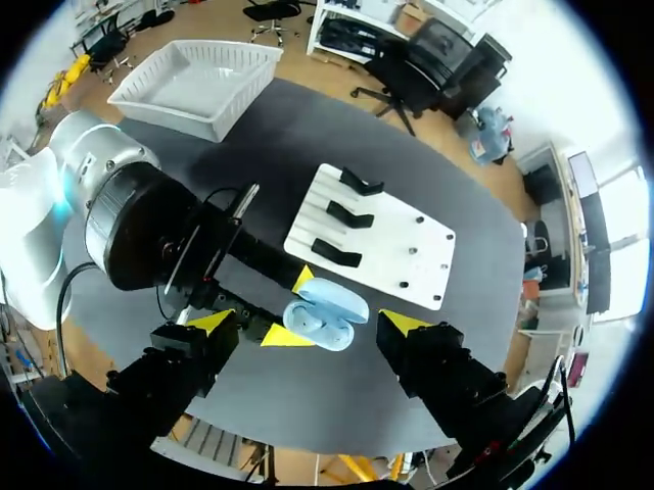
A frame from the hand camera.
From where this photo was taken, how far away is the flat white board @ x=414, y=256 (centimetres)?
approx. 34.3 cm

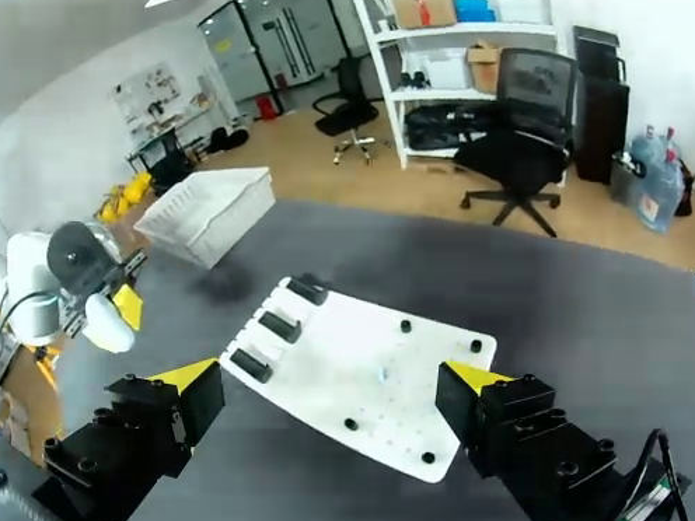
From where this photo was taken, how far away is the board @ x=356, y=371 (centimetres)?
approx. 29.6 cm

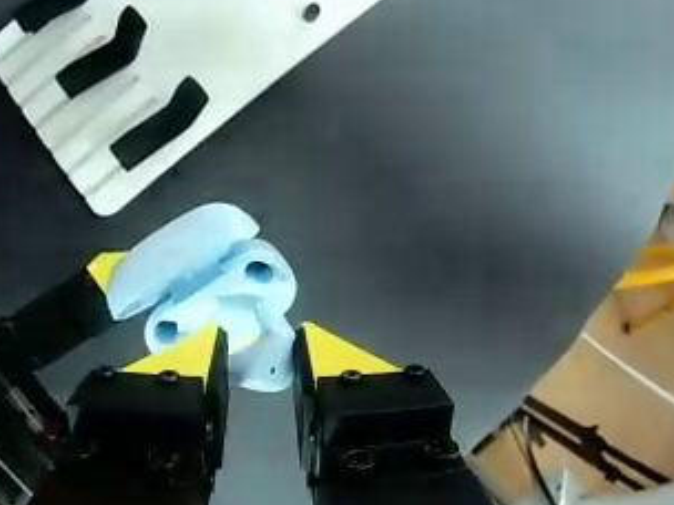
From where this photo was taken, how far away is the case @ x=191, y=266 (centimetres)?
approx. 12.9 cm

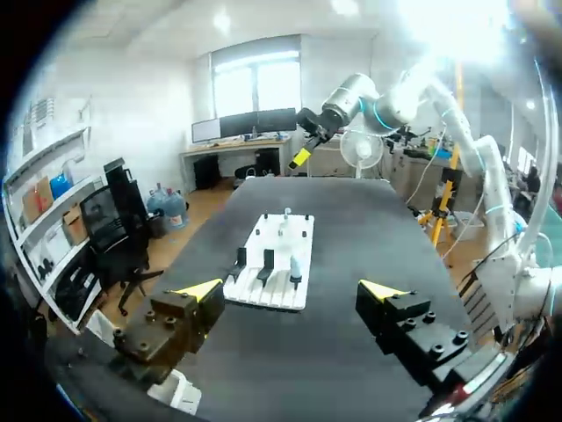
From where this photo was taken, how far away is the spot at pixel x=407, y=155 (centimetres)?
approx. 139.3 cm

